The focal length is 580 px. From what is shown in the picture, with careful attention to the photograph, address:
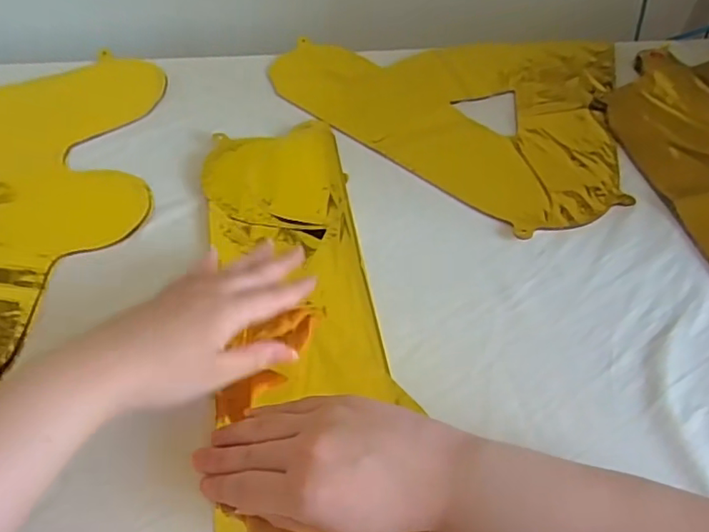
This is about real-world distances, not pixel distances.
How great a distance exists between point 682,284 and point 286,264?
31.5cm

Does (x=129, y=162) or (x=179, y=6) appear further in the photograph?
(x=179, y=6)

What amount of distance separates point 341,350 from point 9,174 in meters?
0.34

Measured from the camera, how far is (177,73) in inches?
24.19

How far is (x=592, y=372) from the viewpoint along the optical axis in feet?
1.34

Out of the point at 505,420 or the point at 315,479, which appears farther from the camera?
the point at 505,420

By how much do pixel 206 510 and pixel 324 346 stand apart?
133mm

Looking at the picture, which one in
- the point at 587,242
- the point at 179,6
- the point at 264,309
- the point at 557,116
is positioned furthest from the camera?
the point at 179,6

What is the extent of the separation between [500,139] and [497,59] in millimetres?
139

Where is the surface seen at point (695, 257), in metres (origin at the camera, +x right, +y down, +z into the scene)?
(0.281, -0.007, 0.474)

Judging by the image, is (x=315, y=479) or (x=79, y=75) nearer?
(x=315, y=479)

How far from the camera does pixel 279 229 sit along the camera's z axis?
1.586 feet

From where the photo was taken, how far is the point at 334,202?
19.72 inches

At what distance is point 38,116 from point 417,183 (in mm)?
367

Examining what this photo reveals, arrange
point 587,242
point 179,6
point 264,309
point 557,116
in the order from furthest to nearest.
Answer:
point 179,6, point 557,116, point 587,242, point 264,309

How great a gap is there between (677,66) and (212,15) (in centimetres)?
70.2

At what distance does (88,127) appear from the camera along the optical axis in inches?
21.99

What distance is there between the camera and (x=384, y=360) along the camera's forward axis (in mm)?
406

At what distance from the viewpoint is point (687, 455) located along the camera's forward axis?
0.36 meters

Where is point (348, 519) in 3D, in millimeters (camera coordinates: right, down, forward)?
(-3, 136, 301)

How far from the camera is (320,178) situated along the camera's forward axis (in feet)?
1.70

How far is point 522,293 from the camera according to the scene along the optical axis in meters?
0.45

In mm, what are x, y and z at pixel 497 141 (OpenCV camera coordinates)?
(137, -119, 558)
